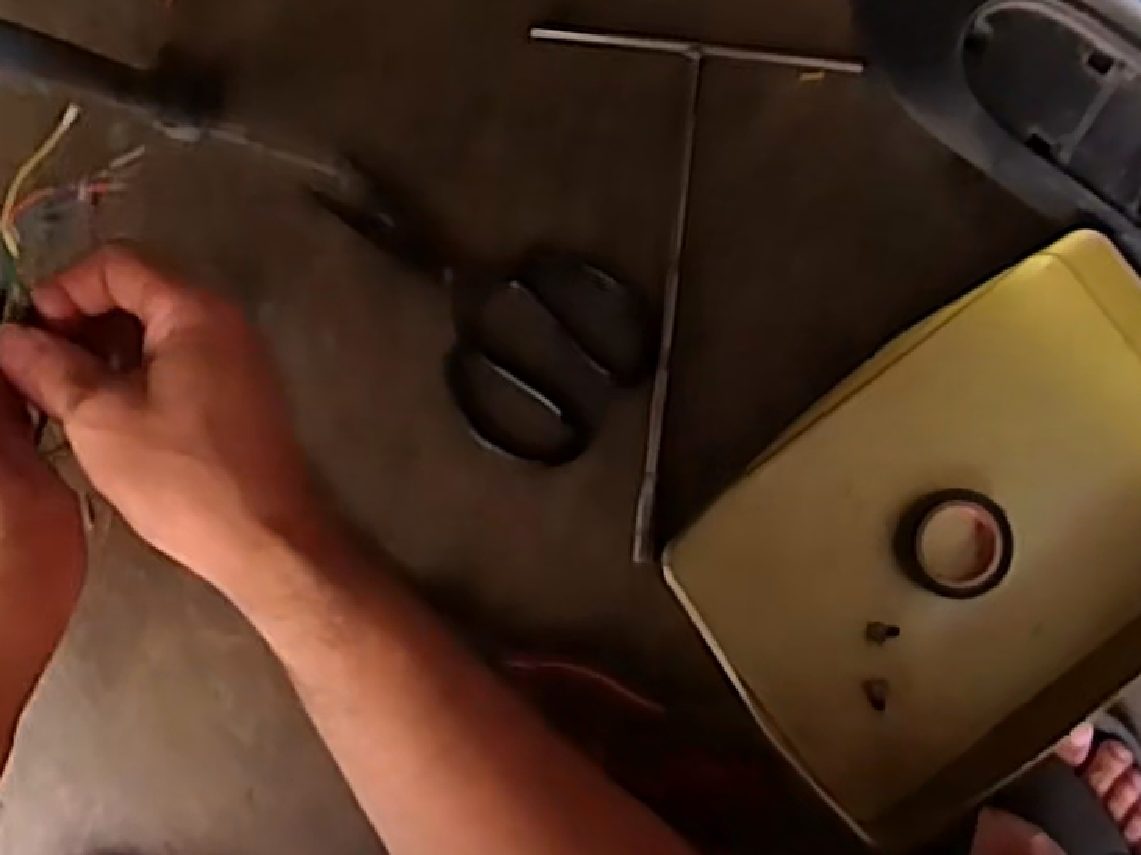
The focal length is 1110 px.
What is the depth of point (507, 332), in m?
0.63
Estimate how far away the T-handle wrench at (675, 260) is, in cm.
64.1
